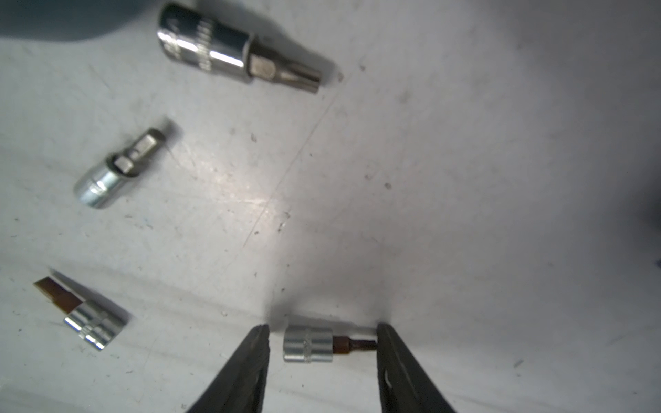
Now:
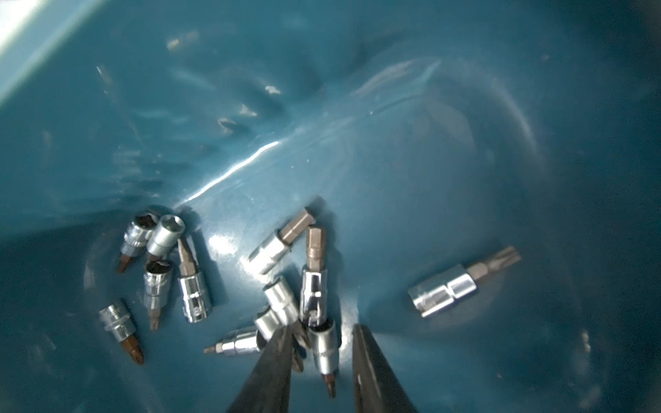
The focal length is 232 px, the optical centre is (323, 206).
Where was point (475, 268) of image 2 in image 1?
moved
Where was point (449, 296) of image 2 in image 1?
moved
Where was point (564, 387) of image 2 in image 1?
out of view
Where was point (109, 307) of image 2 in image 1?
out of view
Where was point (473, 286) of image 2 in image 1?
moved
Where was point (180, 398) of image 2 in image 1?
out of view
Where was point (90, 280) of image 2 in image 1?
out of view
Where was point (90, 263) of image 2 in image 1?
out of view
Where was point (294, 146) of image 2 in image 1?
out of view
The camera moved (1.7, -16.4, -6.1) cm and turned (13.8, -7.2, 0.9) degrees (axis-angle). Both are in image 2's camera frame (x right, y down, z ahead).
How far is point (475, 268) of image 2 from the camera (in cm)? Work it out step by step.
Same point in image 1: it moved, so can't triangulate
Depth ≈ 8.5 cm
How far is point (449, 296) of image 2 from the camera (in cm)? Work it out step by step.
Same point in image 1: it moved, so can't triangulate
Depth ≈ 8.4 cm
